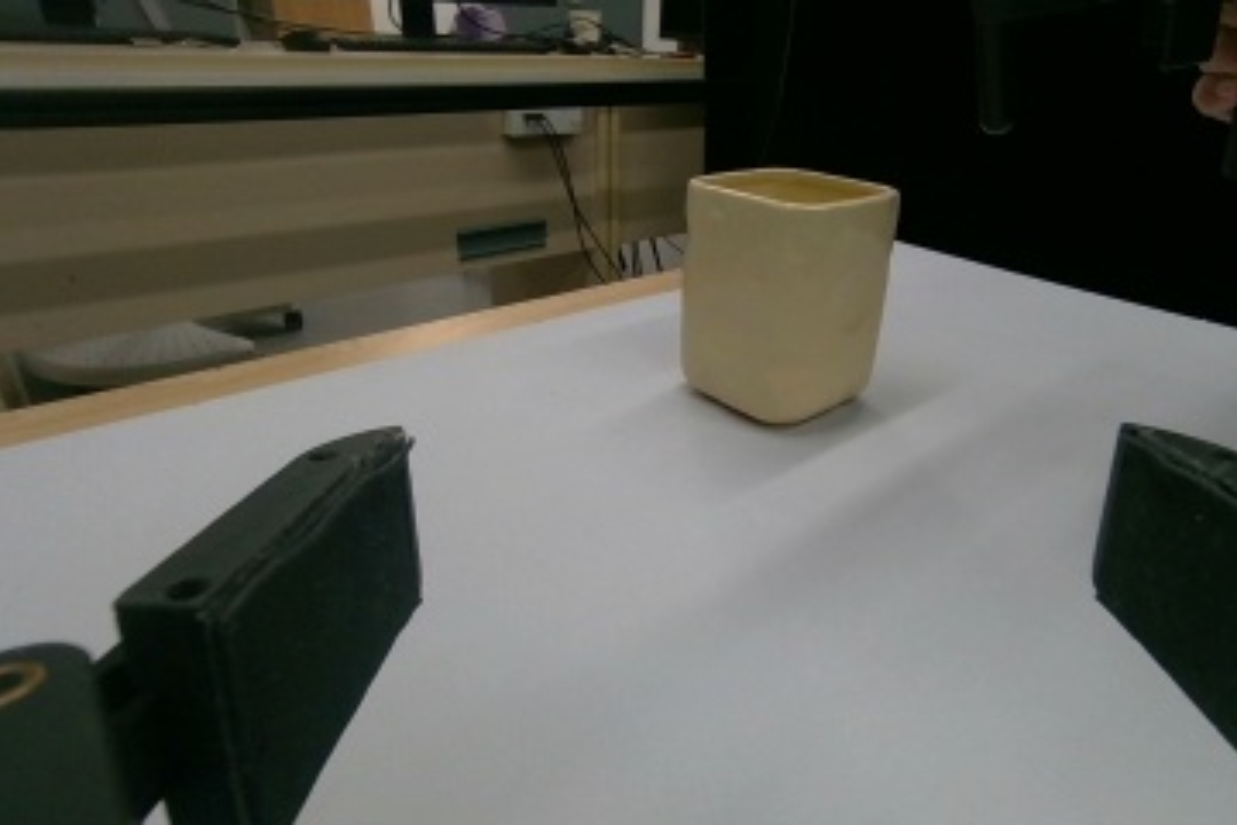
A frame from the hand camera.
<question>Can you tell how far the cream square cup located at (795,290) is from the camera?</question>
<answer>33.1 cm.</answer>
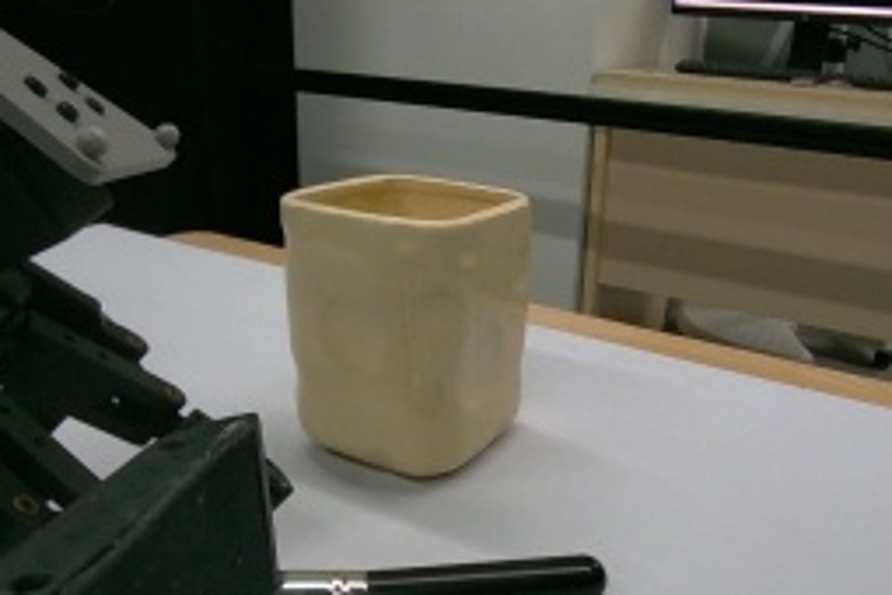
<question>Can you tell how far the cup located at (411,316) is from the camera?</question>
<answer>28.1 cm.</answer>
